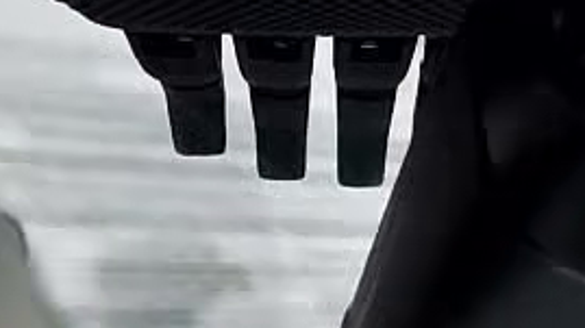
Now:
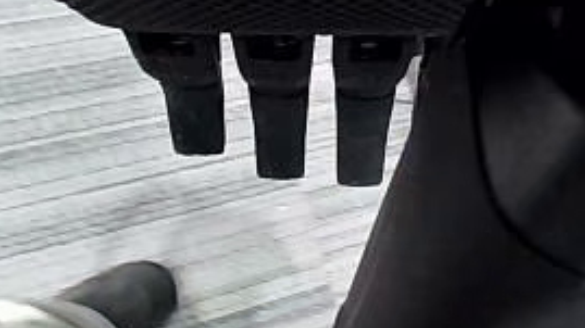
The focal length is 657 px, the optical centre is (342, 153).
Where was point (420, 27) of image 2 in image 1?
on the gripper
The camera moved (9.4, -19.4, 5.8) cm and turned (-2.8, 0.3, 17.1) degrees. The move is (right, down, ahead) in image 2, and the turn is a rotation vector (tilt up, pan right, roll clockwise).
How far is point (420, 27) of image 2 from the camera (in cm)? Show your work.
Same point in image 1: it moves with the camera, so can't triangulate
Depth by eye ≈ 7.9 cm
